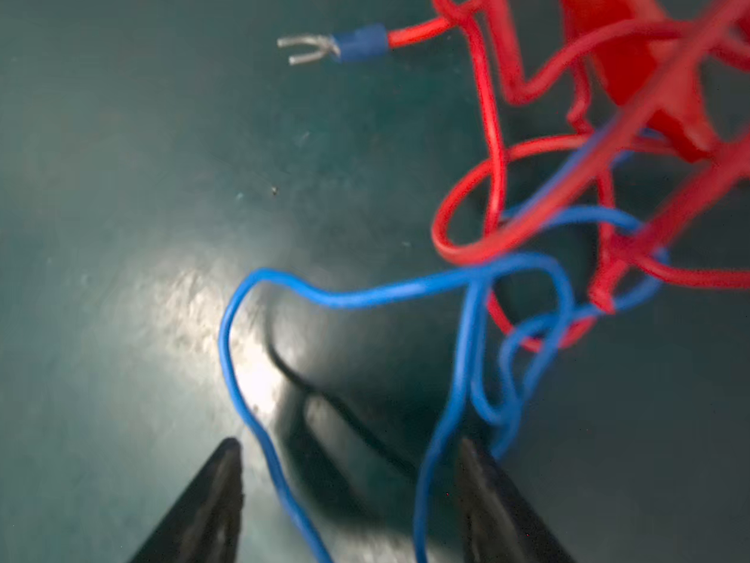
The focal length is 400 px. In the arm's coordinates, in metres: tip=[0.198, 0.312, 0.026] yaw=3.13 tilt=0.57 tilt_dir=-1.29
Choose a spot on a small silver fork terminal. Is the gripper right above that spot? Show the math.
Small silver fork terminal: at (311, 49)
Spot straight below the gripper: (353, 437)
Gap right in the picture ≈ -0.011 m
Gap up in the picture ≈ 0.099 m
Picture right, in the arm's axes = (cos(yaw), sin(yaw)) = (cos(3.13), sin(3.13)) = (-1.000, 0.012)
Picture up, in the arm's axes = (-sin(yaw), cos(yaw)) = (-0.012, -1.000)
Move = gap right × picture right + gap up × picture up = -0.011 × (-1.000, 0.012) + 0.099 × (-0.012, -1.000) = (0.010, -0.099) m
New position = tip + move = (0.198, 0.312) + (0.010, -0.099) = (0.208, 0.213) m
Length of the move = √(0.010² + (-0.099)²) = 0.100 m
Lined up (within 0.02 m)? 0.100 ≥ 0.02, so no
